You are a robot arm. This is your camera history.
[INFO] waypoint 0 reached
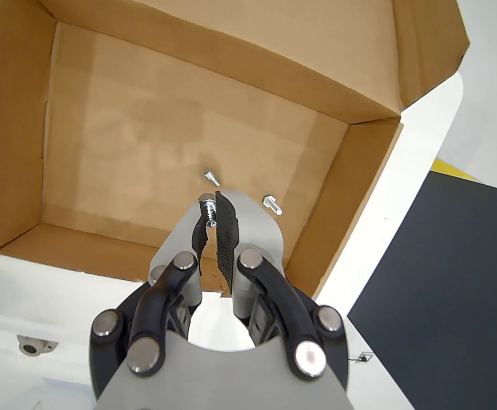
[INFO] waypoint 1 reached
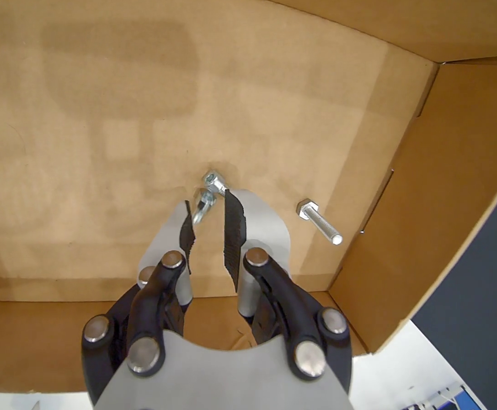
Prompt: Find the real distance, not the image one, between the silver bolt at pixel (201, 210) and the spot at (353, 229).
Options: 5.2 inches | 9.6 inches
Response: 5.2 inches

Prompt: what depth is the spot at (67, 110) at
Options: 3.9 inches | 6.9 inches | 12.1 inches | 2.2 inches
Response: 3.9 inches

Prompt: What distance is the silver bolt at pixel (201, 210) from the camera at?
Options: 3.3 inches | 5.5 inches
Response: 5.5 inches

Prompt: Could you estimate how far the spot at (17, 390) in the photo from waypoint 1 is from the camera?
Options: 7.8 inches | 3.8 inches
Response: 3.8 inches

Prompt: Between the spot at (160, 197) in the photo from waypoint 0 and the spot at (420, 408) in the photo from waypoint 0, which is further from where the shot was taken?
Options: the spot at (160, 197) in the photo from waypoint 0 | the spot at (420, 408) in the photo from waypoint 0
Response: the spot at (420, 408) in the photo from waypoint 0

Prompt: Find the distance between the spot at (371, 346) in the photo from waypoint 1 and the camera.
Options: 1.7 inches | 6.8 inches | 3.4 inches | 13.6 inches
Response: 6.8 inches

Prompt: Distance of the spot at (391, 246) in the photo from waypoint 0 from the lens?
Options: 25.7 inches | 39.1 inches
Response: 39.1 inches

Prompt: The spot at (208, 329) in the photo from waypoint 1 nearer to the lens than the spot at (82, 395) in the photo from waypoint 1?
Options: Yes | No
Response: Yes

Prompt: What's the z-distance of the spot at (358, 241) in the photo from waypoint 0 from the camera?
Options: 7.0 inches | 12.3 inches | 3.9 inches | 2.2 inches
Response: 12.3 inches

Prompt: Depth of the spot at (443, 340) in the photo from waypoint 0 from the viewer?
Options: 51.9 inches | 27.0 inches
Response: 27.0 inches

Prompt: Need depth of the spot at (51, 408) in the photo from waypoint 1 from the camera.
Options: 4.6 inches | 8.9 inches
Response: 8.9 inches

